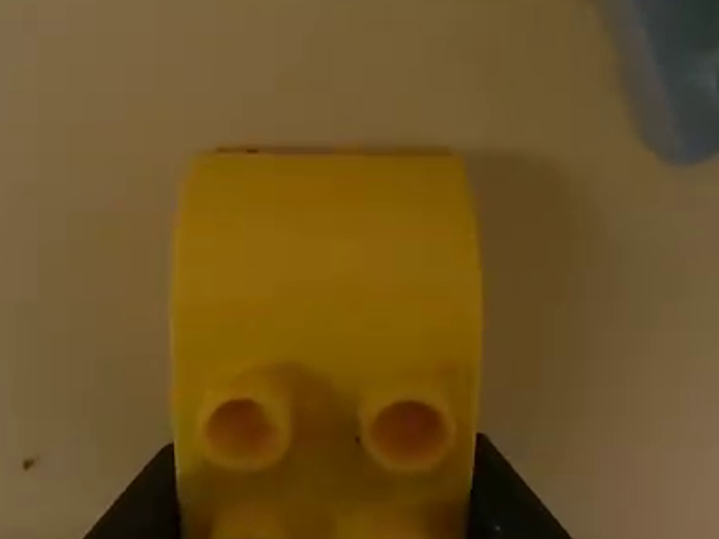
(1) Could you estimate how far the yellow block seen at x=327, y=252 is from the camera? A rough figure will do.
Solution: 0.07 m
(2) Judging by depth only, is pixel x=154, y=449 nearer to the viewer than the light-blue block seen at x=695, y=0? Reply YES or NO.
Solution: NO
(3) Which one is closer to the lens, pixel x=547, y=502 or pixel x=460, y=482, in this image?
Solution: pixel x=460, y=482
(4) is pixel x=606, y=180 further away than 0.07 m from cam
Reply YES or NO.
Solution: YES
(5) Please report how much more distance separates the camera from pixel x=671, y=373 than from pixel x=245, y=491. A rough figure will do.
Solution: 0.03 m
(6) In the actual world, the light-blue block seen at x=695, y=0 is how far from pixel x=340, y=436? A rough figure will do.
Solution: 0.06 m
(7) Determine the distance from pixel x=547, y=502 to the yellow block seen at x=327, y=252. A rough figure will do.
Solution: 0.06 m
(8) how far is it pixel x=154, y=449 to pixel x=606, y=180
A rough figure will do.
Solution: 0.07 m
